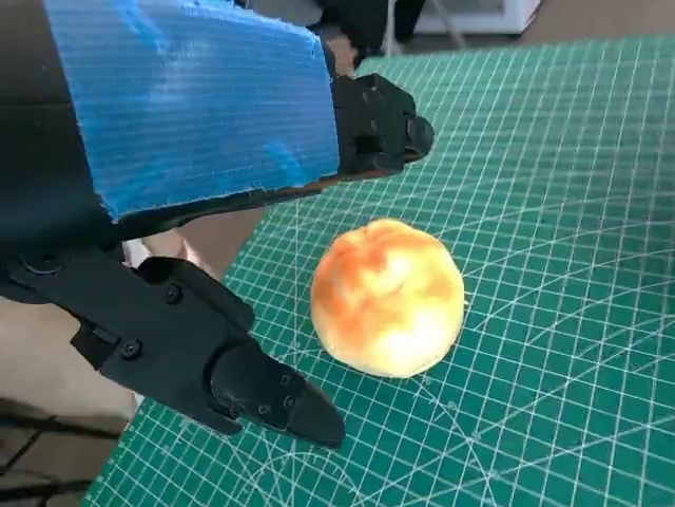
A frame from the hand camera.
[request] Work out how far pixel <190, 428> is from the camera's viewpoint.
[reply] It's roughly 0.230 meters from the lens.
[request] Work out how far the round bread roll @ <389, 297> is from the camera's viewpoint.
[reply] It's roughly 0.180 meters from the lens.
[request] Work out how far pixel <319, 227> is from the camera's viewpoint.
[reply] It's roughly 0.282 meters from the lens.
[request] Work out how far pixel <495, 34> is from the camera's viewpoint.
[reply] It's roughly 1.409 meters from the lens.
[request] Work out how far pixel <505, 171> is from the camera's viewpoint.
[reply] It's roughly 0.250 meters from the lens.
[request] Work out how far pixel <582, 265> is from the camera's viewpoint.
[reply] It's roughly 0.201 meters from the lens.
